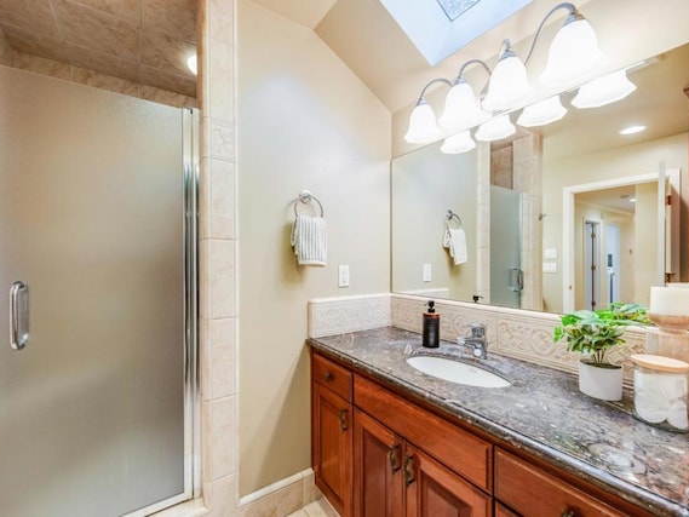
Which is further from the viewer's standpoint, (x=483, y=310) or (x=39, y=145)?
(x=483, y=310)

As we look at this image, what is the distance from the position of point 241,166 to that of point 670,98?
1.57 meters

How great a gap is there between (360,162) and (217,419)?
150 centimetres

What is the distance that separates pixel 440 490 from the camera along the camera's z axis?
96 centimetres

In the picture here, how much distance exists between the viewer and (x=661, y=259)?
1086 millimetres

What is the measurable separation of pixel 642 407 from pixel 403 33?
1743 mm

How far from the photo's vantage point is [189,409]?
1349mm

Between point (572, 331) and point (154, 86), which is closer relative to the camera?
point (572, 331)

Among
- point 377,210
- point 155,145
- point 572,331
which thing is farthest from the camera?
point 377,210

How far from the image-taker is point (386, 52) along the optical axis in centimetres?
167

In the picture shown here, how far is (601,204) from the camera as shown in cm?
123

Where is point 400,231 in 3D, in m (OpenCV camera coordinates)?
(0.34, -0.17, 1.94)

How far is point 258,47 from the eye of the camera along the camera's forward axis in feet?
4.86

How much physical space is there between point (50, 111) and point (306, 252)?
1101 millimetres

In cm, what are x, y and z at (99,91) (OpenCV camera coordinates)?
(-95, -65, 116)

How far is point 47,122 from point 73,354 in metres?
0.85

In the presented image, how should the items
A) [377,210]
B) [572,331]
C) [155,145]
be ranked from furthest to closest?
[377,210]
[155,145]
[572,331]

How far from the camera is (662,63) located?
1.05 metres

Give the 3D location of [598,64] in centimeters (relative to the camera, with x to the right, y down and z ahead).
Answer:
(90, -69, 116)

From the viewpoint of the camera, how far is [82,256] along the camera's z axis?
3.72 ft

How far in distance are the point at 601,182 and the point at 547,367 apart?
2.38 feet

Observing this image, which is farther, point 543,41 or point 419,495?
point 543,41

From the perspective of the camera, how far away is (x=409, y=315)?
5.98 feet
